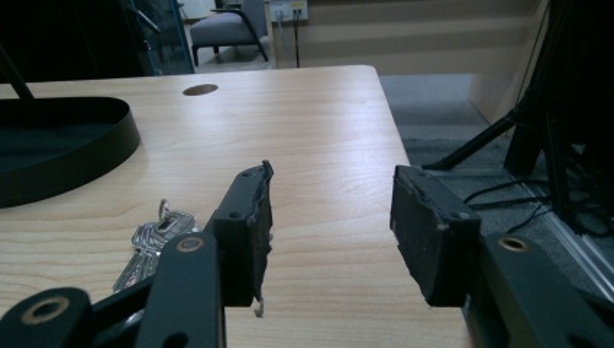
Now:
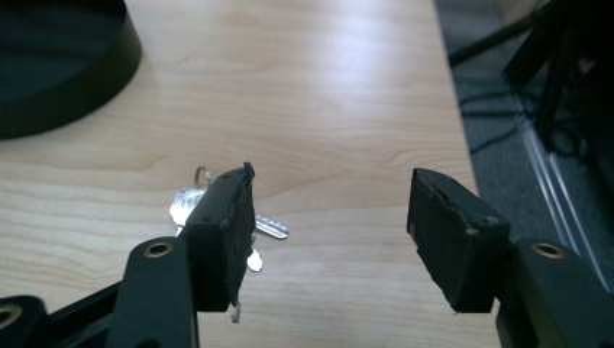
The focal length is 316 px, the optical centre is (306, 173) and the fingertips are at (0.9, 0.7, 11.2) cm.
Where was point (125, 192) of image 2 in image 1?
[97, 232]
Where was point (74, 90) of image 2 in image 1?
[74, 161]
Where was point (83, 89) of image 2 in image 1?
[82, 161]
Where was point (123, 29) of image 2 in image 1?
[125, 119]
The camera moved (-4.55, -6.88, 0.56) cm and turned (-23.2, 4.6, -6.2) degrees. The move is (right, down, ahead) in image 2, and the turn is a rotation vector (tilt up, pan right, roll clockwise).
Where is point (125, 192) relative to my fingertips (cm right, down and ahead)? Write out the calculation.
In image 1: (97, 232)
Lens distortion: small
Without the rotation = (97, 232) rotated by (23.2, -4.6, 6.2) degrees = (55, 75)
Disparity in y = 75 - 192 = -117 px
Pixels from centre = 75 - 173 = -98 px
Depth = (focal length * move down - pixels from centre * move ahead) / disparity = (316 * (-6.88) - (-98) * 0.56) / (-117) = (-2174.08 - (-54.88)) / (-117) = -2119.2 / (-117) = 18.1 cm
Right of the camera = (x - centre x) * depth / focal length = (125 - 306) * 18.1 / 316 = -10.4 cm
Down from the camera = (y - centre y) * depth / focal length = (192 - 173) * 18.1 / 316 = 1.1 cm
Offset = (right, down, depth) - fingertips = (-10.4, 1.1, 18.1) - (0.9, 0.7, 11.2) = (-11.3, 0.4, 6.9) cm
Would the fingertips close on that exact spot? no
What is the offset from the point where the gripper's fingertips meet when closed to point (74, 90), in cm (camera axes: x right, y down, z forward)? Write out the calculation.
In image 1: (74, 161)
Lens distortion: small
Without the rotation = (74, 161) rotated by (23.2, -4.6, 6.2) degrees = (9, -17)
Disparity in y = -17 - 90 = -107 px
Pixels from centre = -17 - 173 = -190 px
Depth = (focal length * move down - pixels from centre * move ahead) / disparity = (316 * (-6.88) - (-190) * 0.56) / (-107) = (-2174.08 - (-106.4)) / (-107) = -2067.68 / (-107) = 19.3 cm
Right of the camera = (x - centre x) * depth / focal length = (74 - 306) * 19.3 / 316 = -14.2 cm
Down from the camera = (y - centre y) * depth / focal length = (90 - 173) * 19.3 / 316 = -5.1 cm
Offset = (right, down, depth) - fingertips = (-14.2, -5.1, 19.3) - (0.9, 0.7, 11.2) = (-15.1, -5.8, 8.1) cm
Would the fingertips close on that exact spot? no
